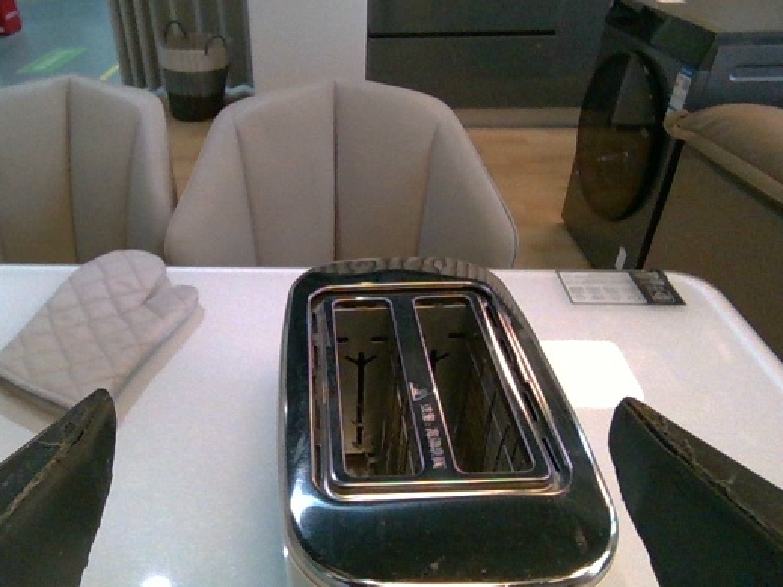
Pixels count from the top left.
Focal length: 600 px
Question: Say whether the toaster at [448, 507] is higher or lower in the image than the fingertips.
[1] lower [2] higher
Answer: [1] lower

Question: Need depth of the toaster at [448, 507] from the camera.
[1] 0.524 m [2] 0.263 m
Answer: [2] 0.263 m

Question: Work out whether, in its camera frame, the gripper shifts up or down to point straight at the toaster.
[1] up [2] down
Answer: [2] down

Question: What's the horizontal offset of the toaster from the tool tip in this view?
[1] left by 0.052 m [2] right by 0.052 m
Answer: [2] right by 0.052 m

